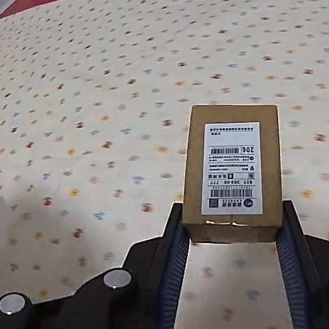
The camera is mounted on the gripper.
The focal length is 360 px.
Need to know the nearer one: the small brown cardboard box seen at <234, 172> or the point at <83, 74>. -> small brown cardboard box seen at <234, 172>
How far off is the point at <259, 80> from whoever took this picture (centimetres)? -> 31.8
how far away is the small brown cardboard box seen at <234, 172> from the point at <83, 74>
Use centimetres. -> 32.1
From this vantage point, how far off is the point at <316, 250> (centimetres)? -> 8.8
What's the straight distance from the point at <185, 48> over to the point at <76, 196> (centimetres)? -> 20.6
